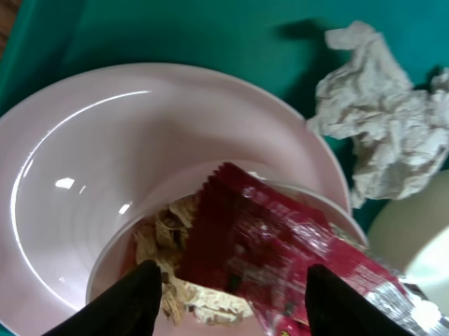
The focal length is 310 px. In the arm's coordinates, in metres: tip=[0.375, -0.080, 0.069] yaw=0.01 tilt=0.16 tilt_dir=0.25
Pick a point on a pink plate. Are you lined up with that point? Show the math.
Pink plate: pixel (128, 124)
Going straight down, the gripper lands at: (231, 276)
Error right in the image ≈ -0.036 m
Error up in the image ≈ 0.034 m
Image right, in the arm's axes = (cos(yaw), sin(yaw)) = (cos(0.01), sin(0.01)) = (1.000, 0.010)
Image up, in the arm's axes = (-sin(yaw), cos(yaw)) = (-0.010, 1.000)
Move = error right · image right + error up · image up = -0.036 · (1.000, 0.010) + 0.034 · (-0.010, 1.000) = (-0.036, 0.034) m
Goal = tip + move = (0.375, -0.080) + (-0.036, 0.034) = (0.339, -0.046) m
Distance to move = √((-0.036)² + 0.034²) = 0.050 m
Lined up (within 0.02 m)? 0.050 ≥ 0.02, so no
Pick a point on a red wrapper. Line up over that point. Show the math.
Red wrapper: pixel (262, 236)
Going straight down, the gripper lands at: (231, 276)
Error right in the image ≈ 0.011 m
Error up in the image ≈ 0.012 m
Image right, in the arm's axes = (cos(yaw), sin(yaw)) = (cos(0.01), sin(0.01)) = (1.000, 0.010)
Image up, in the arm's axes = (-sin(yaw), cos(yaw)) = (-0.010, 1.000)
Move = error right · image right + error up · image up = 0.011 · (1.000, 0.010) + 0.012 · (-0.010, 1.000) = (0.011, 0.012) m
Goal = tip + move = (0.375, -0.080) + (0.011, 0.012) = (0.386, -0.068) m
Distance to move = √(0.011² + 0.012²) = 0.016 m
Already lined up (within 0.02 m)? 0.016 < 0.02, so yes
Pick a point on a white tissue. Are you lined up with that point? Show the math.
White tissue: pixel (397, 119)
Going straight down, the gripper lands at: (231, 276)
Error right in the image ≈ 0.075 m
Error up in the image ≈ 0.038 m
Image right, in the arm's axes = (cos(yaw), sin(yaw)) = (cos(0.01), sin(0.01)) = (1.000, 0.010)
Image up, in the arm's axes = (-sin(yaw), cos(yaw)) = (-0.010, 1.000)
Move = error right · image right + error up · image up = 0.075 · (1.000, 0.010) + 0.038 · (-0.010, 1.000) = (0.075, 0.039) m
Goal = tip + move = (0.375, -0.080) + (0.075, 0.039) = (0.450, -0.041) m
Distance to move = √(0.075² + 0.039²) = 0.085 m
Lined up (within 0.02 m)? 0.085 ≥ 0.02, so no
